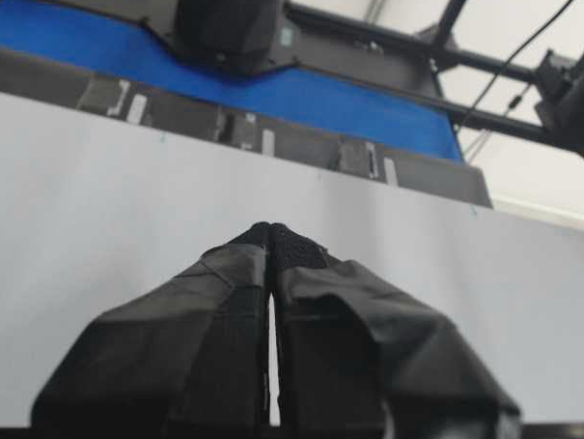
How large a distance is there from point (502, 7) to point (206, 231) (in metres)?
1.503

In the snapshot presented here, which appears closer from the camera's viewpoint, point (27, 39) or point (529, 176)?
point (27, 39)

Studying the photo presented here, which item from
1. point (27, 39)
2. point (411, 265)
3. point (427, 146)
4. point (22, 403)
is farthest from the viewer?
point (427, 146)

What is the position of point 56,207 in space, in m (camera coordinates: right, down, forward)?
(-0.113, -0.006, 0.292)

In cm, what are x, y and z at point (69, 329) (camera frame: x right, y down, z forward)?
(-9.0, 4.5, 24.8)

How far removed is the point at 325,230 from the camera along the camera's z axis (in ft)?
1.114

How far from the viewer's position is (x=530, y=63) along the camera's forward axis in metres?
1.686

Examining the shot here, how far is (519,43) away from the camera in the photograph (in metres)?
1.654

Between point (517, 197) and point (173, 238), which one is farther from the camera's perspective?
point (517, 197)

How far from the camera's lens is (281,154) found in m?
0.570

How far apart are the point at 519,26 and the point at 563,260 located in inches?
55.56

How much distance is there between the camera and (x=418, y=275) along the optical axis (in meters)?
0.337

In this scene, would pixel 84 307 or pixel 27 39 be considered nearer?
pixel 84 307

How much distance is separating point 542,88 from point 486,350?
747mm

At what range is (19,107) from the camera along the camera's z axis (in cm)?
33.5

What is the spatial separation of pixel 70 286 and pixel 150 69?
46.9 centimetres

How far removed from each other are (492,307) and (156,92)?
0.371 meters

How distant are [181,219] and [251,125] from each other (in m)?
0.191

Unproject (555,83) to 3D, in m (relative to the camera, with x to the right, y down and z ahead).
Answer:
(0.392, -0.202, 0.917)

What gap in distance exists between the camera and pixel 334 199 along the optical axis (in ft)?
1.189

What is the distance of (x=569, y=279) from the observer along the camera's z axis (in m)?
0.374

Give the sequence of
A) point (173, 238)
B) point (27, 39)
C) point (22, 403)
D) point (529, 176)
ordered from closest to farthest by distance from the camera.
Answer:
point (22, 403), point (173, 238), point (27, 39), point (529, 176)

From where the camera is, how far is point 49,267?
266 millimetres
